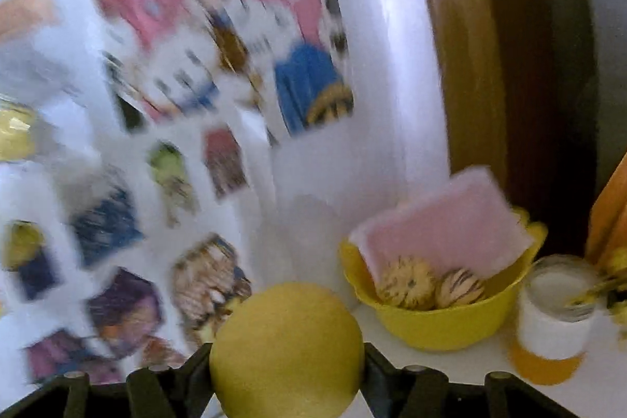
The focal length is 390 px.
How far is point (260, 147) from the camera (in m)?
0.337
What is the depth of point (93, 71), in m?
0.225
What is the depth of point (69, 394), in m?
0.072
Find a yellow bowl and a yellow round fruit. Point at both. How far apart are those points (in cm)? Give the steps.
Yellow bowl: pixel (457, 328), depth ~ 33.6 cm
Yellow round fruit: pixel (287, 358), depth ~ 10.9 cm
Difference across the image ~ 16.3 cm
Depth difference = 33.6 - 10.9 = 22.7 cm
Total distance = sqrt(difference across the image**2 + depth difference**2) = sqrt(16.3**2 + 22.7**2) = 27.9 cm
